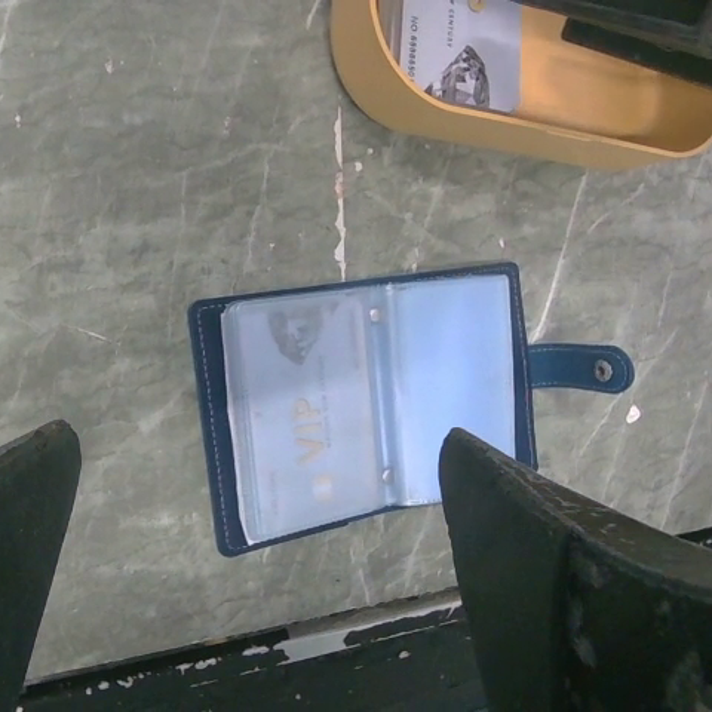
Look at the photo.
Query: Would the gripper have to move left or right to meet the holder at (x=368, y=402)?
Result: right
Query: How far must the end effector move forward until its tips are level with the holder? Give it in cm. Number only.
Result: 7.6
